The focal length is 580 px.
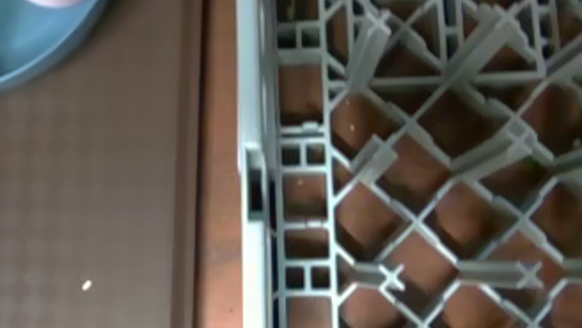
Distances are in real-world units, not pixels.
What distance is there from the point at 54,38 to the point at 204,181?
12.9cm

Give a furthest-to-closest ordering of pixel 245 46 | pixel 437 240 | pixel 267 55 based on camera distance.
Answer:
pixel 437 240
pixel 267 55
pixel 245 46

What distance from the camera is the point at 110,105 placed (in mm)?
338

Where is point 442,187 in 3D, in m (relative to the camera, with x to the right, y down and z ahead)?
(0.079, 0.013, 0.317)

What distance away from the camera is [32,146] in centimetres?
33.3

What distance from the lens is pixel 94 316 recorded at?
1.036ft

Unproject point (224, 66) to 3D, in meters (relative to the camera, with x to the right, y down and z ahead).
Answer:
(-0.040, -0.058, 0.342)

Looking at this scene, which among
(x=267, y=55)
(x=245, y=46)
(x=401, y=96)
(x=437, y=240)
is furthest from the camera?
(x=401, y=96)

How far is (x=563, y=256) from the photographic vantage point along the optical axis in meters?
0.311

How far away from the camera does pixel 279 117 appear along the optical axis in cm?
32.4

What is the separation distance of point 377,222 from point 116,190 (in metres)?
0.150

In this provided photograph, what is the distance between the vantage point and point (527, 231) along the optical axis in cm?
30.7

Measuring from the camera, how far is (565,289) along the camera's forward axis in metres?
0.320

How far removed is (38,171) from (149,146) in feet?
0.230

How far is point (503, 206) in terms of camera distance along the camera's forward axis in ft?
1.021

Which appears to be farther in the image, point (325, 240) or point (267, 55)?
point (325, 240)

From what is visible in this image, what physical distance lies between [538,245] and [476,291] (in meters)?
0.039

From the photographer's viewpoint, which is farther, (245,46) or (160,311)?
(160,311)

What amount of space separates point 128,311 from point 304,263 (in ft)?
0.342

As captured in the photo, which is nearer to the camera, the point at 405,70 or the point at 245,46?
the point at 245,46

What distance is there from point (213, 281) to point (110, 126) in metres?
0.110

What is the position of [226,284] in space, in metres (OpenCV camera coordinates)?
(-0.037, 0.068, 0.321)

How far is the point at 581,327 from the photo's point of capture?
318 millimetres
